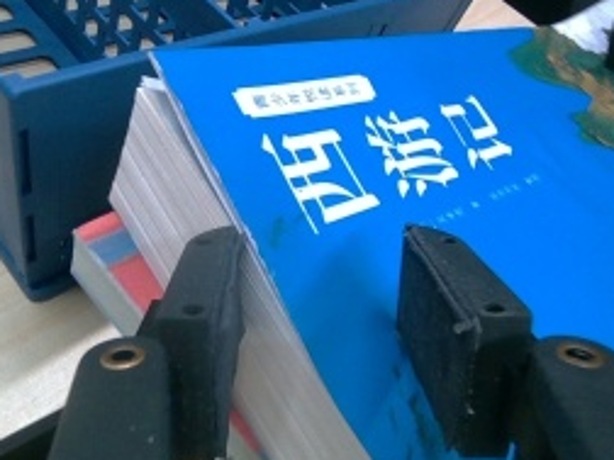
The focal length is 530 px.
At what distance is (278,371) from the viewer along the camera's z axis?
92 millimetres

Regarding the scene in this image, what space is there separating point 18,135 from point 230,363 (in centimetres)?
9.9

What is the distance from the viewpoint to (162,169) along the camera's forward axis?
0.104 meters

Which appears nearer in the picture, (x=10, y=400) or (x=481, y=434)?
(x=481, y=434)

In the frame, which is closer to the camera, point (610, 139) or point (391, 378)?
point (391, 378)

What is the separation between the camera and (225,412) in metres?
0.075

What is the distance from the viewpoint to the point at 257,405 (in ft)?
0.314

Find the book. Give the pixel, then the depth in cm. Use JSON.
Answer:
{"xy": [512, 215], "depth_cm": 14.9}

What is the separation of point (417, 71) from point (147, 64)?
0.084 meters

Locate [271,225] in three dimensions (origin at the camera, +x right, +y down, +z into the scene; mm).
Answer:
(-7, -1, 97)

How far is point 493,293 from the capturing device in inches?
2.99

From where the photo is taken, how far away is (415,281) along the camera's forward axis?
0.090m

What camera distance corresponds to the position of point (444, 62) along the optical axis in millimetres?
181

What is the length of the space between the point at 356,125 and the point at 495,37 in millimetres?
104

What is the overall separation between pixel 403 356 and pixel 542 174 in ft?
0.335

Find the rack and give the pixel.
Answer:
(57,69)

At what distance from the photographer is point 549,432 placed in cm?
6.2

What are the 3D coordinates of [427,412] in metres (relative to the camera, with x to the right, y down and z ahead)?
(0.020, 0.031, 0.091)

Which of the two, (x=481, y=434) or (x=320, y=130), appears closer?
(x=481, y=434)
